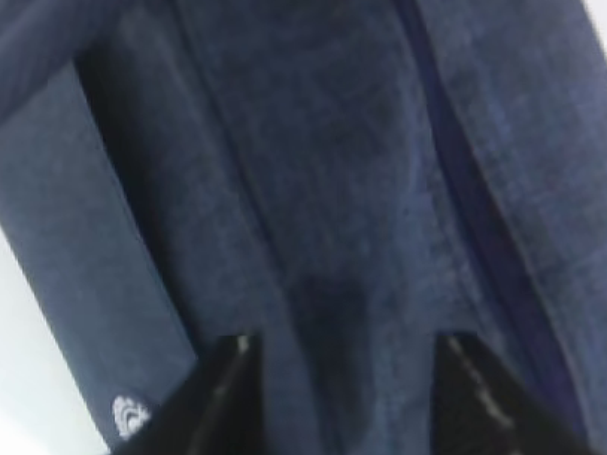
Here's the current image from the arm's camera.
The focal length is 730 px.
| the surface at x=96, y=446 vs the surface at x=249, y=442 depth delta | 21.6cm |
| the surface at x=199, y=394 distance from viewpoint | 9.6cm |
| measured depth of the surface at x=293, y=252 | 13.8cm |
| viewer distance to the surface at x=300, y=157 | 13.7cm |
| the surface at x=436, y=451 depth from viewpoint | 11.1cm |
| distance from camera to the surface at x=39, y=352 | 31.4cm |
